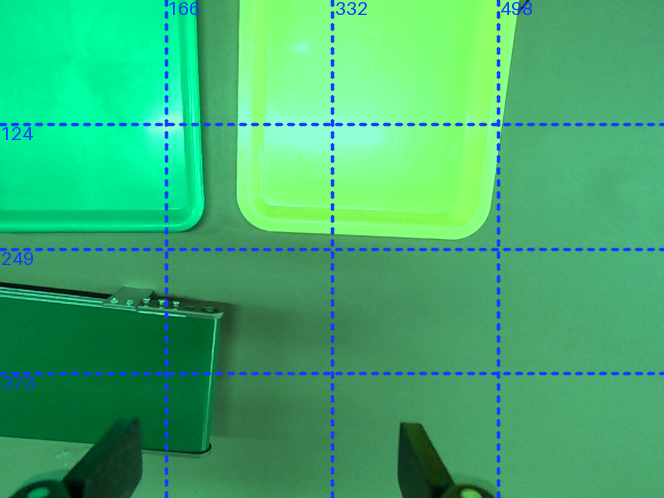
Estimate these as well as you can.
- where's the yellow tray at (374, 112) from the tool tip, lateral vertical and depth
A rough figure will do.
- 9 centimeters right, 19 centimeters up and 32 centimeters forward, relative to the hand.
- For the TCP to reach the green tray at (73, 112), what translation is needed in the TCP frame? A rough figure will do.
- 22 centimeters left, 19 centimeters up and 31 centimeters forward, relative to the hand.
